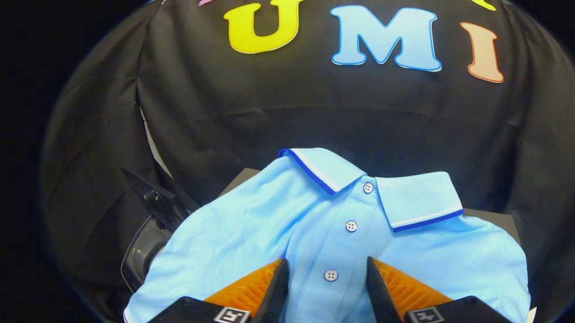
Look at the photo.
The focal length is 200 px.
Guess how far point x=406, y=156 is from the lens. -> Looks like 653 millimetres.
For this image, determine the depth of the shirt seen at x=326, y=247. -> 140 millimetres from the camera.
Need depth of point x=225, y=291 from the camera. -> It's about 87 millimetres away.
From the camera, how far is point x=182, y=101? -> The depth is 761 millimetres.
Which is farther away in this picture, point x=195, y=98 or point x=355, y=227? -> Probably point x=195, y=98.
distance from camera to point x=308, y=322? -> Close to 91 millimetres.
